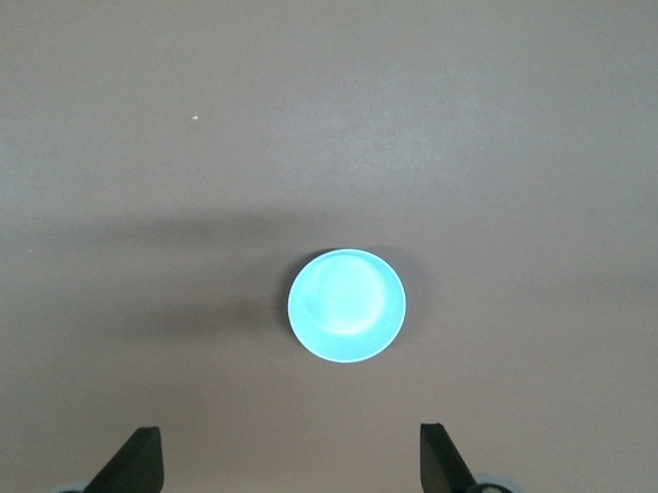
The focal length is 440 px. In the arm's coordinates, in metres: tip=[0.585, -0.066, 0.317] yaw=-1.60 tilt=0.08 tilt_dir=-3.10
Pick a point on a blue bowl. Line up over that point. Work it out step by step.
Blue bowl: at (346, 300)
Where the gripper would land: (305, 274)
Error right in the picture: about 0.045 m
Error up in the picture: about -0.035 m
Picture right, in the arm's axes = (cos(yaw), sin(yaw)) = (cos(-1.60), sin(-1.60)) = (-0.029, -1.000)
Picture up, in the arm's axes = (-sin(yaw), cos(yaw)) = (1.000, -0.029)
Move = error right * picture right + error up * picture up = 0.045 * (-0.029, -1.000) + (-0.035) * (1.000, -0.029) = (-0.036, -0.044) m
New position = tip + move = (0.585, -0.066) + (-0.036, -0.044) = (0.549, -0.110) m
Length of the move = sqrt((-0.036)^2 + (-0.044)^2) = 0.057 m
Already lined up (within 0.02 m)? 0.057 >= 0.02, so no
